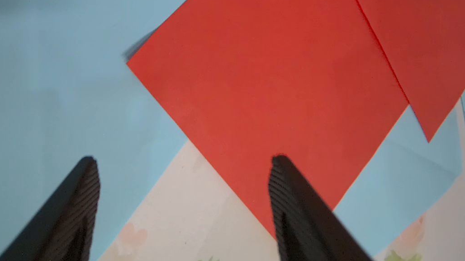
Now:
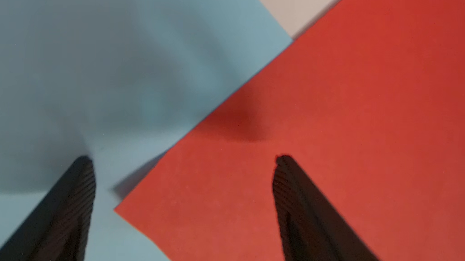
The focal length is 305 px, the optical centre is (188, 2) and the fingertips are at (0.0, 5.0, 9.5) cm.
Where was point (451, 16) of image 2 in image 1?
out of view
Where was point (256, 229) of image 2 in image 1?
[213, 83]
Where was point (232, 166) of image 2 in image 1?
[197, 40]
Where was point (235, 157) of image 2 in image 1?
[198, 34]
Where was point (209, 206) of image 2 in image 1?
[183, 67]
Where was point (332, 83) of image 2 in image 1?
out of view
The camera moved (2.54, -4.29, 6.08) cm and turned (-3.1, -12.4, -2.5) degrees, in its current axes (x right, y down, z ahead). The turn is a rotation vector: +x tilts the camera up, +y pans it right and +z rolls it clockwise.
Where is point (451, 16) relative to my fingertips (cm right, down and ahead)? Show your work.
Same point in image 1: out of view, so can't triangulate
Depth: about 11.4 cm
Right of the camera = (x - centre x) * depth / focal length = (451 - 188) * 11.4 / 305 = 9.8 cm
Down from the camera = (y - centre y) * depth / focal length = (16 - 2) * 11.4 / 305 = 0.5 cm
Offset = (right, down, depth) - fingertips = (9.8, 0.5, 11.4) - (0.0, 5.0, 9.5) = (9.8, -4.5, 1.9) cm
Between the fingers? no
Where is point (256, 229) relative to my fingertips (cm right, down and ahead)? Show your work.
Same point in image 1: (213, 83)
Lens distortion: small
Corrected for the turn = (213, 83) rotated by (3.1, 12.4, 2.5) degrees = (278, 71)
Disparity in y = 71 - 229 = -158 px
Pixels from centre = 71 - 2 = 69 px
Depth = (focal length * move down - pixels from centre * move ahead) / disparity = (305 * (-4.29) - 69 * 6.08) / (-158) = (-1308.45 - 419.52) / (-158) = -1727.97 / (-158) = 10.9 cm
Right of the camera: about 2.4 cm
Down from the camera: about 7.6 cm
Offset = (right, down, depth) - fingertips = (2.4, 7.6, 10.9) - (0.0, 5.0, 9.5) = (2.4, 2.6, 1.4) cm
Between the fingers? no
